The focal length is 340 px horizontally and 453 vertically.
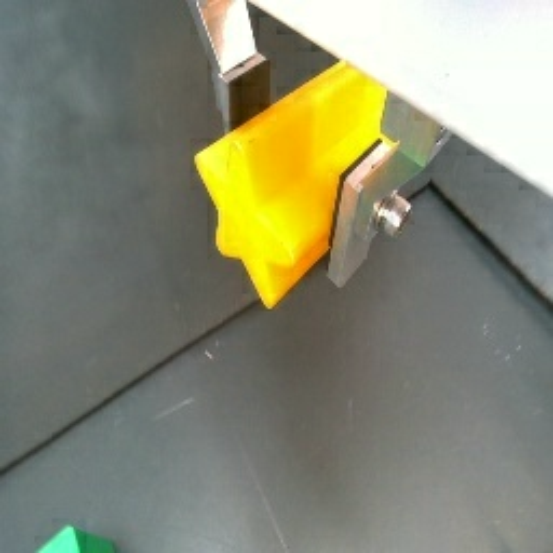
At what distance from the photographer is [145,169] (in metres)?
0.228

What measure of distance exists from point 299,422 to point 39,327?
17.6 cm

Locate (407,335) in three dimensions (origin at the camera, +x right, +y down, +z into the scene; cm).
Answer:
(10.7, 3.3, 26.3)

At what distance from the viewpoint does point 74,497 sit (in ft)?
0.697

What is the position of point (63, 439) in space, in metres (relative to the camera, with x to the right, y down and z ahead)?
(-0.141, 0.082, 0.229)

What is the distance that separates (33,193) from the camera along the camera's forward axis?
0.205 m

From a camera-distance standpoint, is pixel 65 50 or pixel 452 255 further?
pixel 452 255

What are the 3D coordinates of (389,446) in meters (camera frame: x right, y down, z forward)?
(0.081, 0.084, 0.226)

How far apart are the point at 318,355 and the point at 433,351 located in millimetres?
88

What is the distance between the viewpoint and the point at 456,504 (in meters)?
0.210

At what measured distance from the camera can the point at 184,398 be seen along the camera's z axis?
241 millimetres

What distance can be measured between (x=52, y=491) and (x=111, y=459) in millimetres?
37

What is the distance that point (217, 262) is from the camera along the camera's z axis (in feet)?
0.833

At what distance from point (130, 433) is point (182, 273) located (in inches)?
3.53

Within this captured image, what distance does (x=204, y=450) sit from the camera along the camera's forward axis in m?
0.226

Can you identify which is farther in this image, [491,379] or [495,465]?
[491,379]

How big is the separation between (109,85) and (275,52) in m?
0.118

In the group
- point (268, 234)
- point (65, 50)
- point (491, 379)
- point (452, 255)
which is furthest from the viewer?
point (452, 255)

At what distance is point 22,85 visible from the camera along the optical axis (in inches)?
7.80

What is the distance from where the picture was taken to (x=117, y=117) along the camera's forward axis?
0.219 m

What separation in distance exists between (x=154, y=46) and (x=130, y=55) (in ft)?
0.052

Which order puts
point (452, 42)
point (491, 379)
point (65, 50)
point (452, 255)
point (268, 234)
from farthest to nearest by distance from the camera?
point (452, 255) > point (491, 379) > point (65, 50) > point (268, 234) > point (452, 42)
